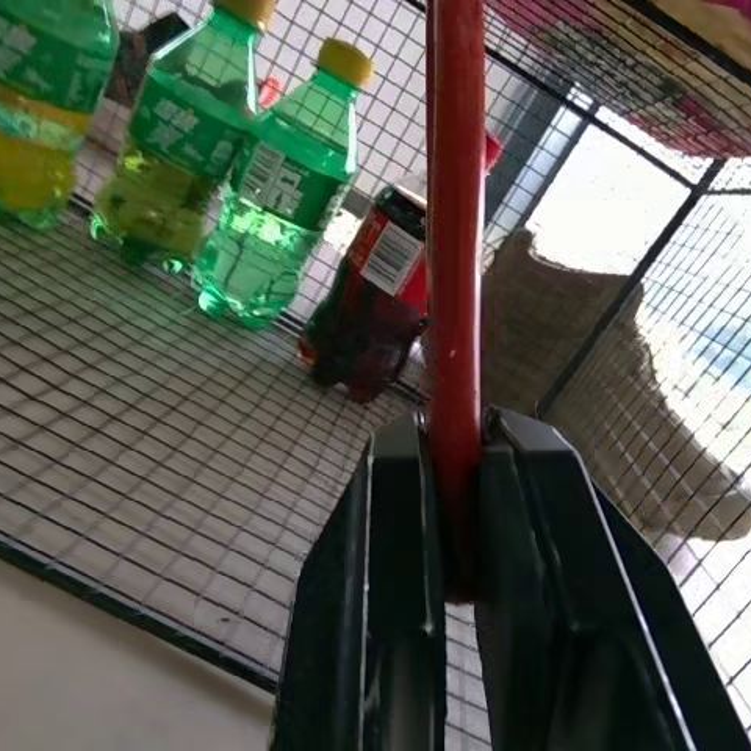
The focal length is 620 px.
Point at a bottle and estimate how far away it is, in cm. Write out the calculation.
Position in the image: (294, 168)
Edge pixels: (223, 311), (355, 48)
Size in pixels = √((355 − 223)² + (311 − 48)²) = 294 px
Real size ≈ 14.5 cm
Distance from the camera = focal length × real size / size in pixels = 620 × 14.5 / 294 = 30.6 cm
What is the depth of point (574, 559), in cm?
6.2
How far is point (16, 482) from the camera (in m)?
0.163
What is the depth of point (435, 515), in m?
0.069
